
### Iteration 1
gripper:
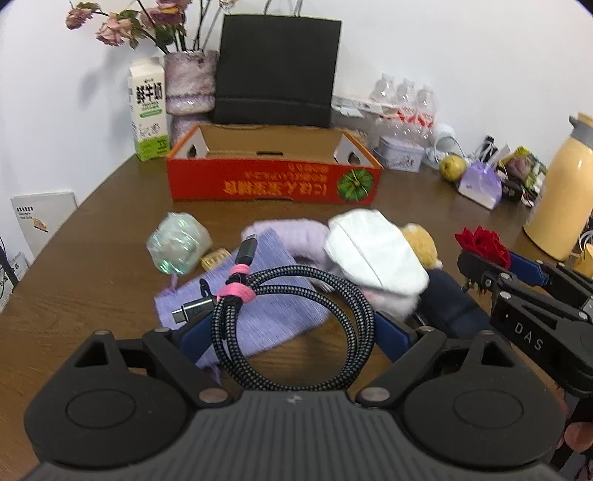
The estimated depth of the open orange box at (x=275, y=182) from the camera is 39.6 cm.

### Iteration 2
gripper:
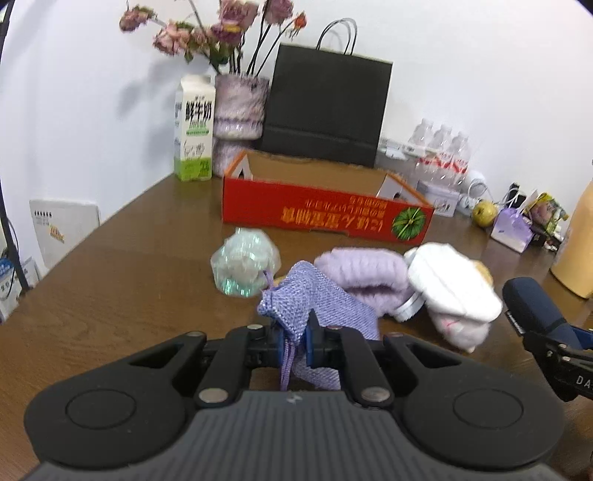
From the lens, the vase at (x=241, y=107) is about 52.1 cm away.

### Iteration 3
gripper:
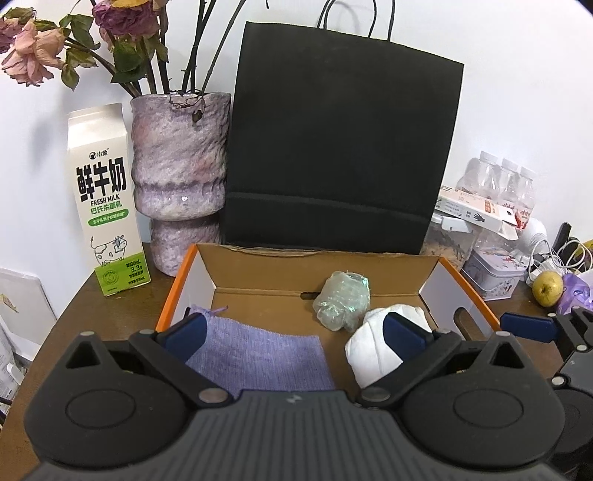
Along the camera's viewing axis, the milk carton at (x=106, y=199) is 25.2 cm out.
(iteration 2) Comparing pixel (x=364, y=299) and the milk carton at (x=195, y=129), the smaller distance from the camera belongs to pixel (x=364, y=299).

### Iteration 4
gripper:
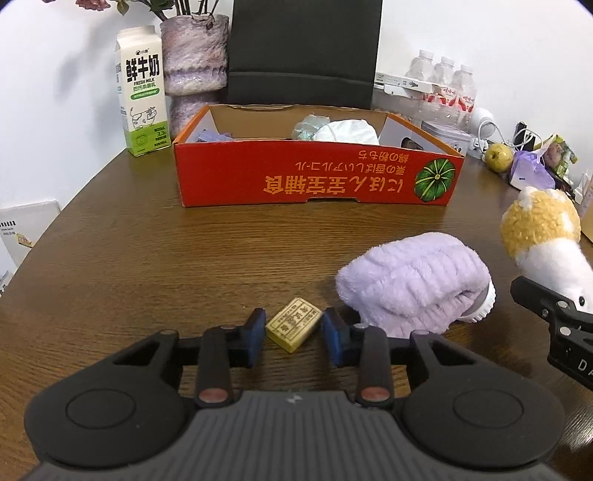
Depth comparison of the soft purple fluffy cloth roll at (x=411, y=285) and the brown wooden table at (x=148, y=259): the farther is the brown wooden table.
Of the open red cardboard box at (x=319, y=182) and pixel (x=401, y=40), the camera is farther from pixel (x=401, y=40).

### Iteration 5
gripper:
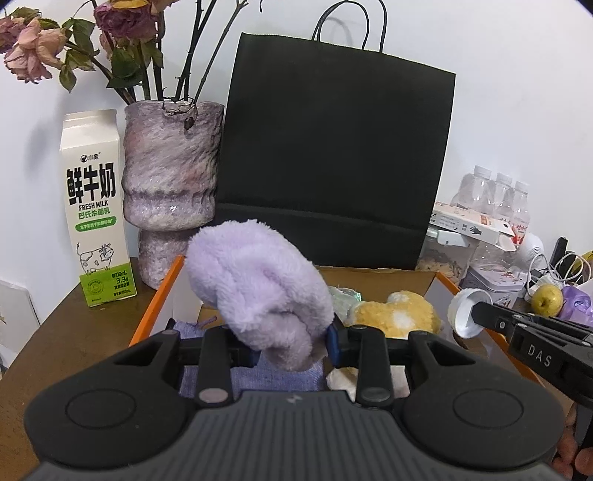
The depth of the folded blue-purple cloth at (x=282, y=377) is 21.7 cm.
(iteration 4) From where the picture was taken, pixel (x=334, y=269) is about 21.5 cm away.
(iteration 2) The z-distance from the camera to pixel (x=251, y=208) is 38.6 cm.
